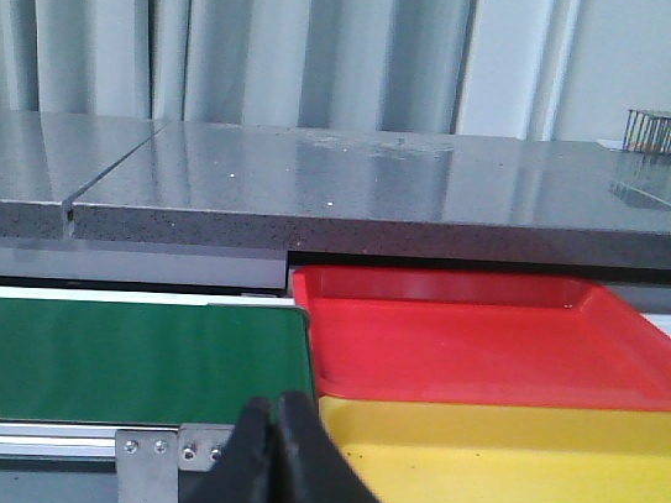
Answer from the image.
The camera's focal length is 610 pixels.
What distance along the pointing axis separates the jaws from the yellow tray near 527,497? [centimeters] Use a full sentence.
The yellow tray near 527,497 lies ahead of the gripper tips, along the gripper axis, by 21.3 centimeters.

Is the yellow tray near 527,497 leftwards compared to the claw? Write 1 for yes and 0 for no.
0

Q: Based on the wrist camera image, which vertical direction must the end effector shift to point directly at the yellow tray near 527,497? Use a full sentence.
In the gripper's camera frame, the direction toward the yellow tray near 527,497 is down.

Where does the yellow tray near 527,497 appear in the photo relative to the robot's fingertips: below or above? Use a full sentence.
The yellow tray near 527,497 appears below the robot's fingertips in the photo.

